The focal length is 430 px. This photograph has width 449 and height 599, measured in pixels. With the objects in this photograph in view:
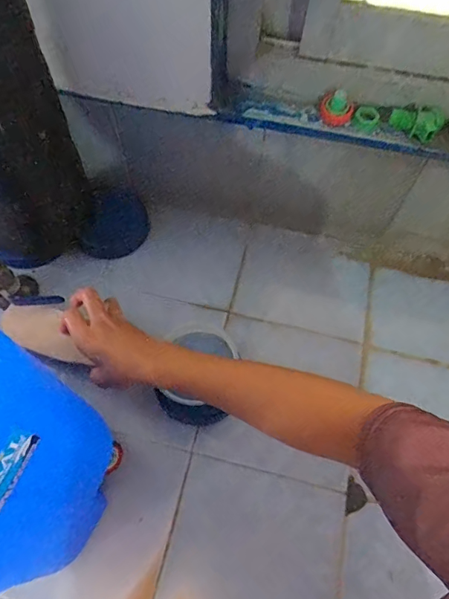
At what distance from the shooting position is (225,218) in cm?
65.0

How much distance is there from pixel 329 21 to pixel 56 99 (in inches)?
13.62

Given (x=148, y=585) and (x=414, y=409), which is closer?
(x=414, y=409)

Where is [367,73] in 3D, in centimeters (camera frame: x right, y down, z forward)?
(16.5, -26.2, 49.4)

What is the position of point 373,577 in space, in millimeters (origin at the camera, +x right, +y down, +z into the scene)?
(168, 313, 482)

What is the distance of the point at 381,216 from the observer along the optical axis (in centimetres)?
63.5

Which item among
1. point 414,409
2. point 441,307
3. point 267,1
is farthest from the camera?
point 441,307

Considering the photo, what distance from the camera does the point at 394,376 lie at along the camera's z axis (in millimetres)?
600

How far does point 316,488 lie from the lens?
0.529 metres

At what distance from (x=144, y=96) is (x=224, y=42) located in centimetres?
12.0

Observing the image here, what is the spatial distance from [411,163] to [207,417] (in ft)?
1.350

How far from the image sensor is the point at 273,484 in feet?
1.737

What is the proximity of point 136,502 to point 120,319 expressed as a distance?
0.221 metres

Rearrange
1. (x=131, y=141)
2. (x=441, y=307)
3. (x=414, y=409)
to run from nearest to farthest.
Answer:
(x=414, y=409)
(x=131, y=141)
(x=441, y=307)

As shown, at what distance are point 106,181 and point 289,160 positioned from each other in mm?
267

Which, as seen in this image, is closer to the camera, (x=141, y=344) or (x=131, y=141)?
(x=141, y=344)

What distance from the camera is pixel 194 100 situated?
1.735ft

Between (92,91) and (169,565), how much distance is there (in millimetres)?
584

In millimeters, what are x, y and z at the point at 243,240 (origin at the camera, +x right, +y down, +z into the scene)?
(29, -92, 664)

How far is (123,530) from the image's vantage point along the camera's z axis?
1.639 ft

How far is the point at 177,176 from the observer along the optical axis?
0.617m

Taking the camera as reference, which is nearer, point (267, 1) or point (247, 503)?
point (267, 1)

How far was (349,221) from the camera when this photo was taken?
643 millimetres
